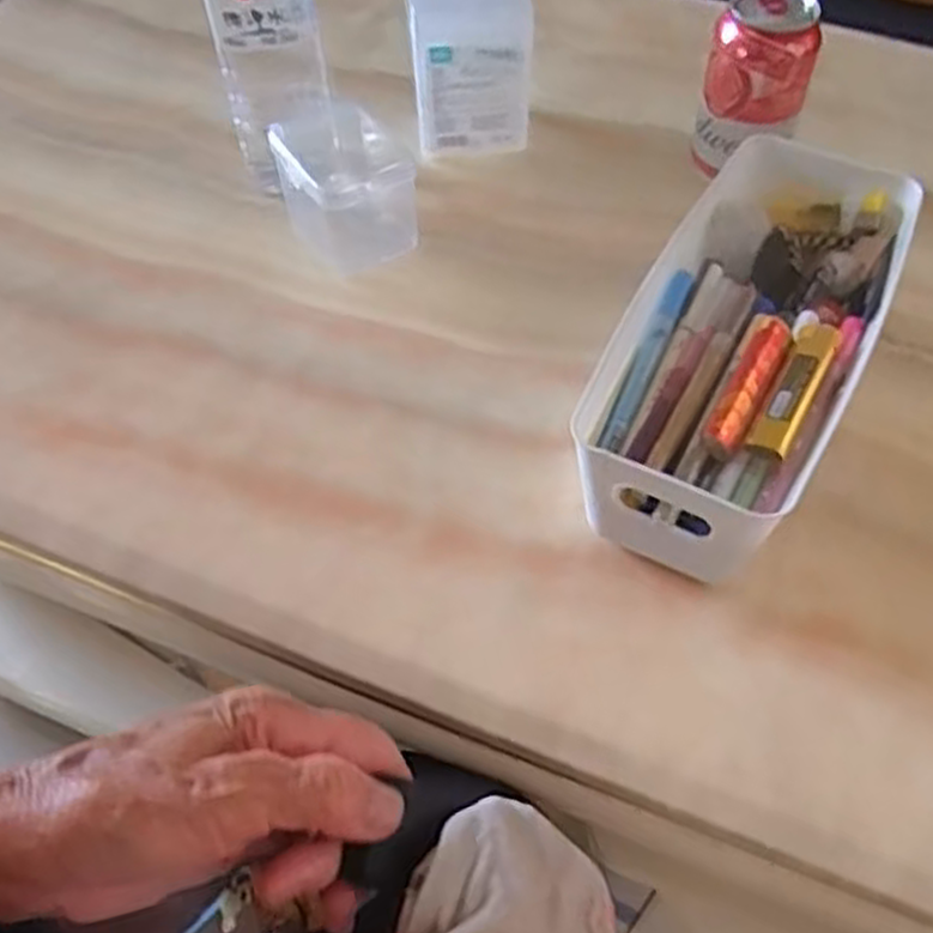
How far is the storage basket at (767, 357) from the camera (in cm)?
49.1
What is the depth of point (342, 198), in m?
0.549
